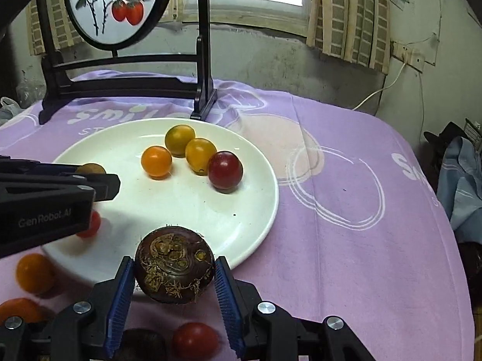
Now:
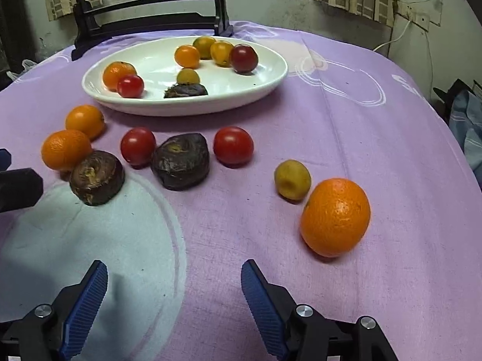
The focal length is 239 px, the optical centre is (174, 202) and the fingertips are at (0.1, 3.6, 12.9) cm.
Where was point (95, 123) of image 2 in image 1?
[46, 278]
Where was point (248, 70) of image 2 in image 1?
[229, 188]
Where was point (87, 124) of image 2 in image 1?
[38, 281]
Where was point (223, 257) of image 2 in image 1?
out of view
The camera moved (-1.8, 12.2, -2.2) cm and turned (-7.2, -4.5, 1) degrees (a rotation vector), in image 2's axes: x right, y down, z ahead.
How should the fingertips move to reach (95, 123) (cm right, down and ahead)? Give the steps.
In image 1: (46, 278)
Lens distortion: too large to triangulate
Depth ≈ 21.1 cm
Right of the camera ≈ -7.6 cm
Down from the camera ≈ -7.6 cm
Offset = (right, down, depth) - fingertips = (-7.6, -7.6, 21.1) - (0.1, 3.6, 12.9) = (-7.7, -11.2, 8.2) cm
Between the fingers? no
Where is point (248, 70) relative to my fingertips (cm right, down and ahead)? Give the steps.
In image 1: (229, 188)
Lens distortion: too large to triangulate
Depth ≈ 26.0 cm
Right of the camera ≈ 9.3 cm
Down from the camera ≈ -16.9 cm
Offset = (right, down, depth) - fingertips = (9.3, -16.9, 26.0) - (0.1, 3.6, 12.9) = (9.2, -20.5, 13.1) cm
Between the fingers? no
